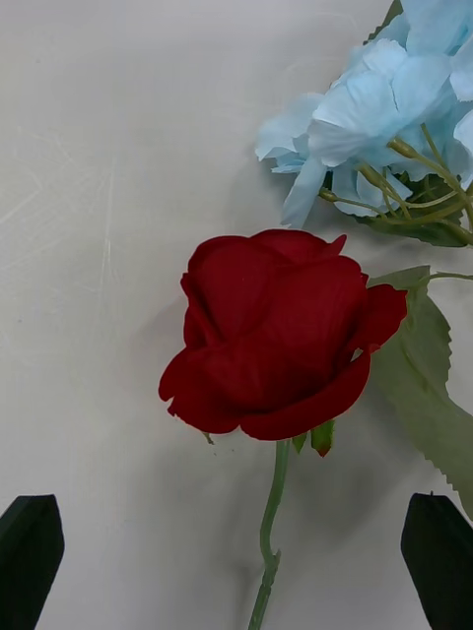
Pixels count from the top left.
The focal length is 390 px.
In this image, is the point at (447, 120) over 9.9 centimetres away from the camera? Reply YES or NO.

YES

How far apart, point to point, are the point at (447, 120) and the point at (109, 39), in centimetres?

~14.1 centimetres

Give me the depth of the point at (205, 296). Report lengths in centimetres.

~13.0 centimetres

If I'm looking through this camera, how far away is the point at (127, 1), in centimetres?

~16.6 centimetres

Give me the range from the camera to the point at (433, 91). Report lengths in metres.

~0.118 metres

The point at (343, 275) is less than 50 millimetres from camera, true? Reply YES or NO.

NO

